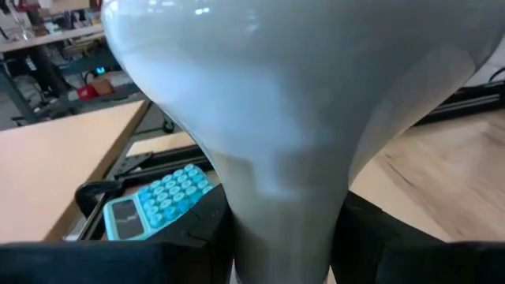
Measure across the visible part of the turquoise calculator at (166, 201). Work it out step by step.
Actual size ≈ 14.9 cm
Opposite edges: (107, 229), (210, 181)
Apparent size = √((210 − 107)² + (229 − 181)²) = 114 px
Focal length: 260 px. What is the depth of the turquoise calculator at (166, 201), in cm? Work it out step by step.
Depth = focal length × actual size / apparent size = 260 × 14.9 / 114 = 34.0 cm
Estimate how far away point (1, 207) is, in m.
0.460
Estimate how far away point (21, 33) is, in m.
2.205
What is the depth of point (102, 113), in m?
0.831
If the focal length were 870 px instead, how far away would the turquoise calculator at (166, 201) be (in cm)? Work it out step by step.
Depth = focal length × actual size / apparent size = 870 × 14.9 / 114 = 113.7 cm
